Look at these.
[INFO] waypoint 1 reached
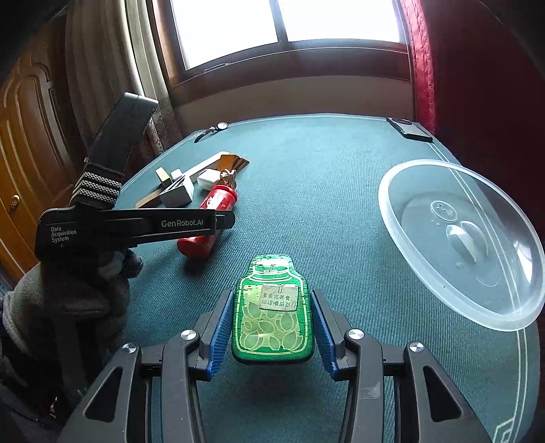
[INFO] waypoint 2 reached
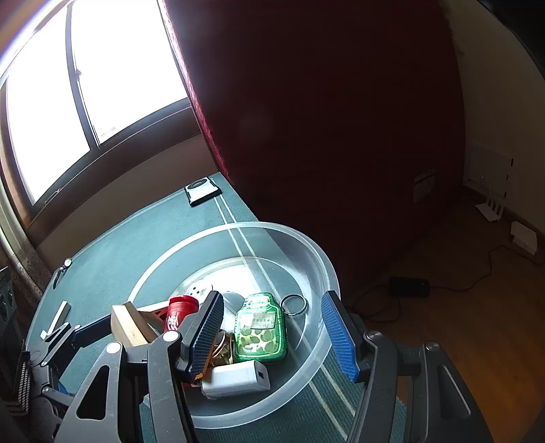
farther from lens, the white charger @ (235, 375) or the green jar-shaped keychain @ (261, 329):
the green jar-shaped keychain
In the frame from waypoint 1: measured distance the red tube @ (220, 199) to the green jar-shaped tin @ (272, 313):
15.8cm
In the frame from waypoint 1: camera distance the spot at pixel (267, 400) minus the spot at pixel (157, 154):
-72.3cm
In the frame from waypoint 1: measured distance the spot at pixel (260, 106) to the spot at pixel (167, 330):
82.0cm
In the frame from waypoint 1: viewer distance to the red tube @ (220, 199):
22.5cm
